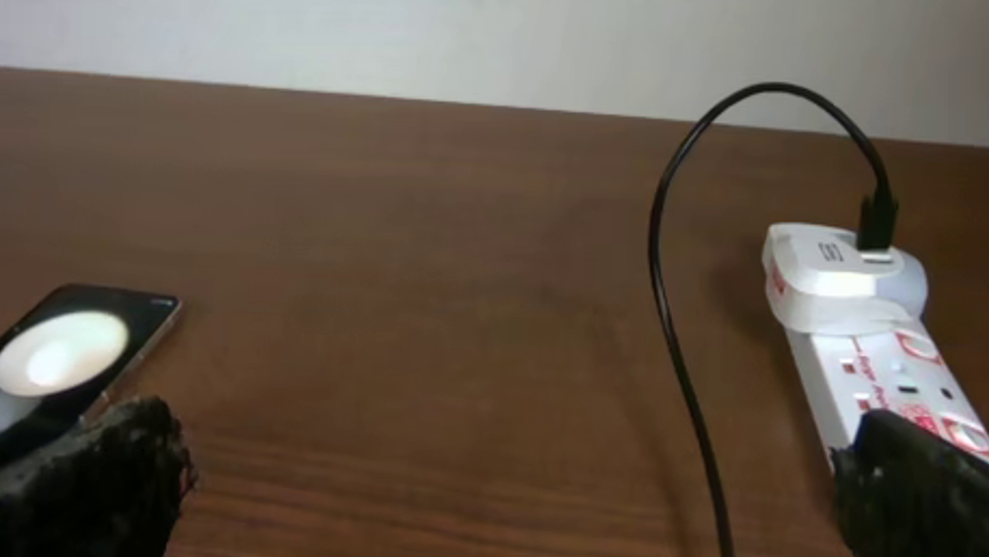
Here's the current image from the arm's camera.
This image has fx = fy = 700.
- the phone left/right of gripper: Left.
- forward reach from the jaw tips to the phone: 17.1 cm.
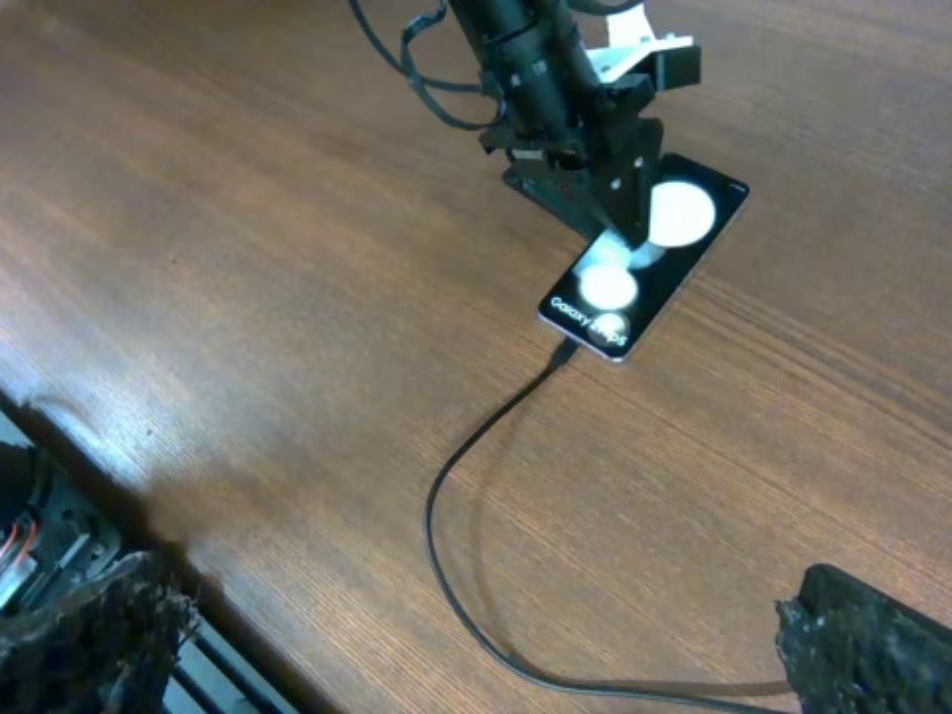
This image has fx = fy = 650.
- the phone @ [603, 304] left/right of gripper: Right.
- forward reach from the jaw tips to the phone: 34.1 cm.
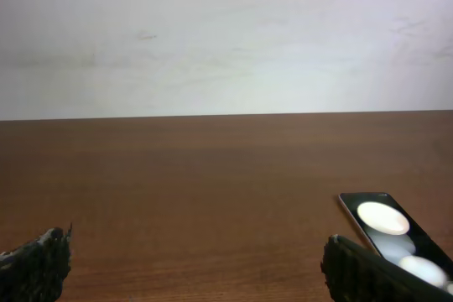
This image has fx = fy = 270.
- the phone left/right of gripper: Right.
- forward reach from the jaw tips to the phone: 15.8 cm.
